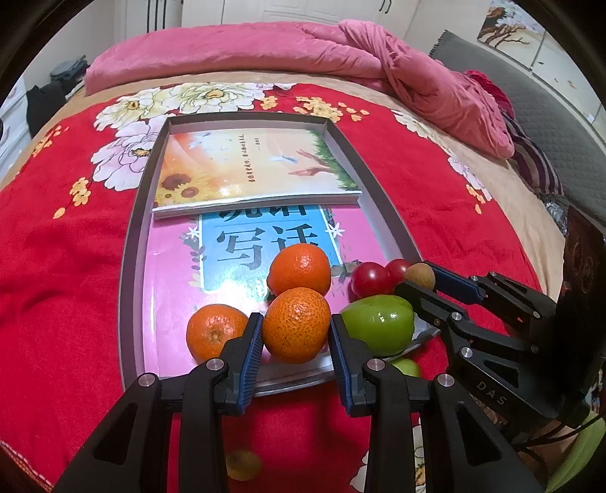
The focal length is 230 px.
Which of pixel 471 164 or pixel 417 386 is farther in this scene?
pixel 471 164

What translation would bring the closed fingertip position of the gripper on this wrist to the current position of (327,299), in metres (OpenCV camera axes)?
(0.022, -0.005, 0.045)

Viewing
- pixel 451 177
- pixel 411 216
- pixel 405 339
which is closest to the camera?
pixel 405 339

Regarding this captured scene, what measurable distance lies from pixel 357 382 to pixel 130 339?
13.1 centimetres

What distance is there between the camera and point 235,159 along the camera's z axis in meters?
0.228

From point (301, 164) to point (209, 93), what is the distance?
0.854 ft

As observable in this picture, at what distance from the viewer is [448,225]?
258 mm

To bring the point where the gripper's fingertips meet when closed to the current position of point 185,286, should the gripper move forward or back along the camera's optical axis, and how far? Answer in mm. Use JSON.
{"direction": "forward", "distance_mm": 26}

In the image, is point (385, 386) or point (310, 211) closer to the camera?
point (385, 386)

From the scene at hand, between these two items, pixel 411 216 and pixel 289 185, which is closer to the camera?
pixel 289 185

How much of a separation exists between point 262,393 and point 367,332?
69 millimetres

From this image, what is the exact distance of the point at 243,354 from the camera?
3.34 inches

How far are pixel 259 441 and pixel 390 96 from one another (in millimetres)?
818

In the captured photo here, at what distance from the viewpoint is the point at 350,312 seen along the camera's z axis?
5.62 inches

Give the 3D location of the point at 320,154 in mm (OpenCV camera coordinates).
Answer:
(28, -130, 268)

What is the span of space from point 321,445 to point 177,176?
0.260m

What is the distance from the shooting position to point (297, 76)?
483mm

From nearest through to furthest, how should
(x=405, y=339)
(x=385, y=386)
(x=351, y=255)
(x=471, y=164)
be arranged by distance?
1. (x=385, y=386)
2. (x=405, y=339)
3. (x=351, y=255)
4. (x=471, y=164)

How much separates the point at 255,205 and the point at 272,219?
0.021m

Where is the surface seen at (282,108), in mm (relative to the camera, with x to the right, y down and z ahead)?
(-26, -243, 319)

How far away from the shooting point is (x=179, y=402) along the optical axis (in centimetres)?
6.2

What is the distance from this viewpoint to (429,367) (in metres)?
0.163

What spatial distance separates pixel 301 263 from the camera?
141mm

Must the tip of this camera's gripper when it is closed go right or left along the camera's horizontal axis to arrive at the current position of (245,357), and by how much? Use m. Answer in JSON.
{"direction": "left", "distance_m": 0.020}

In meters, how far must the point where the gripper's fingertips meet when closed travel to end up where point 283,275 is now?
0.029

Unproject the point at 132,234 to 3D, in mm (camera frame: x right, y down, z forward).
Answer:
(-123, -19, 141)

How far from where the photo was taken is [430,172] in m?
0.306
